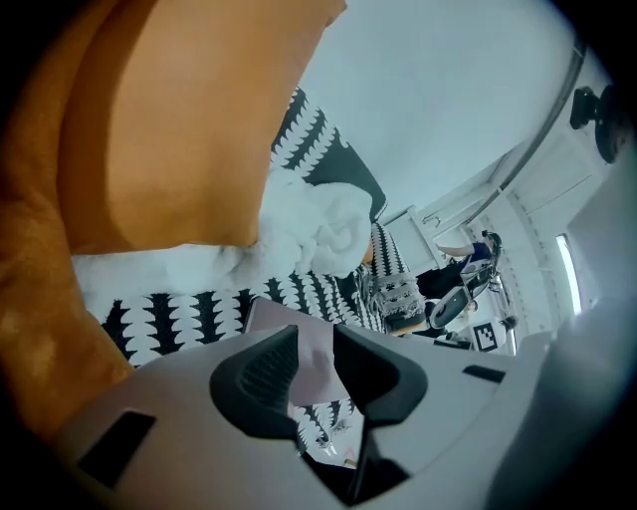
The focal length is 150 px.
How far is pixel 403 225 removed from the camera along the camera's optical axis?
110.0 cm

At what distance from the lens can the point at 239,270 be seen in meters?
0.214

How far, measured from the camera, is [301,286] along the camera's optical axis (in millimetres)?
353

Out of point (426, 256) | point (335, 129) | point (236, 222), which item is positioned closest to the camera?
point (236, 222)

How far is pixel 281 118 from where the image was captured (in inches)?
4.57

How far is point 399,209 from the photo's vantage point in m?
1.024

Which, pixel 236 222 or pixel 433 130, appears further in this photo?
pixel 433 130

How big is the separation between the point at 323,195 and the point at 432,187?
100.4 cm

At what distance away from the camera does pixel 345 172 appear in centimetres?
41.2

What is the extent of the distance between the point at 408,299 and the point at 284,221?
671 millimetres

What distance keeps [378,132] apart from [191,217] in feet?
1.805

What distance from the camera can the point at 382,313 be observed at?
0.652m

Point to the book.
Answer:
(269,314)

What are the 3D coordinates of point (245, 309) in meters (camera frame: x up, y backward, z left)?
(-0.099, -0.236, 0.122)

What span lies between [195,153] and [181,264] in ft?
0.465

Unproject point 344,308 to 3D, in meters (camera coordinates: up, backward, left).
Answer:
(-0.171, -0.438, -0.087)

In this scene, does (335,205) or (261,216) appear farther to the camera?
(335,205)

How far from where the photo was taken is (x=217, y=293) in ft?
0.691
